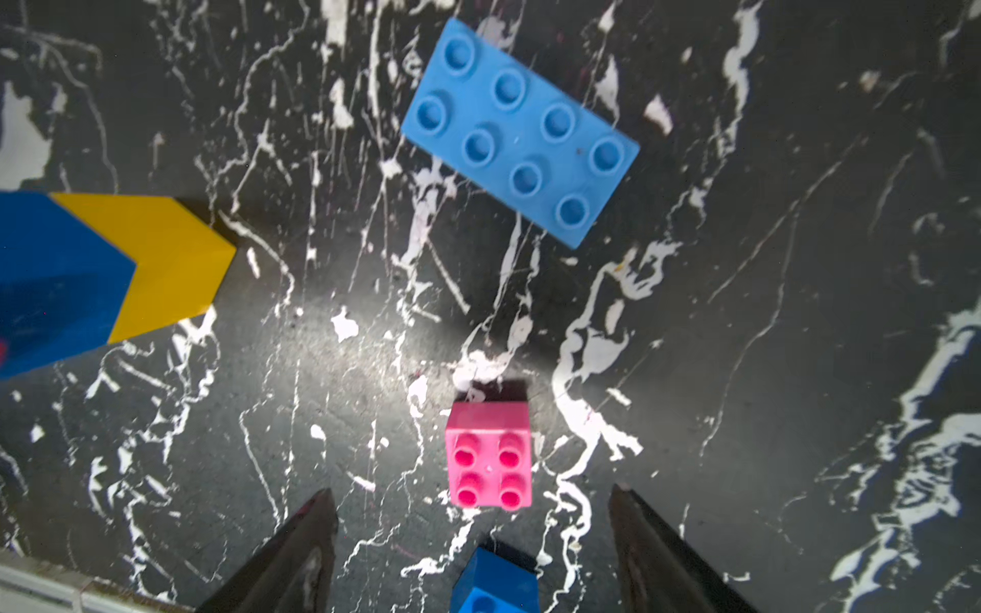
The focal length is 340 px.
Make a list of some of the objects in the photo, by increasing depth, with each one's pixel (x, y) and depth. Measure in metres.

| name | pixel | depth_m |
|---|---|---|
| blue toy brick | [499, 124] | 0.100 |
| pink toy brick | [488, 448] | 0.126 |
| light blue toy brick | [489, 583] | 0.149 |

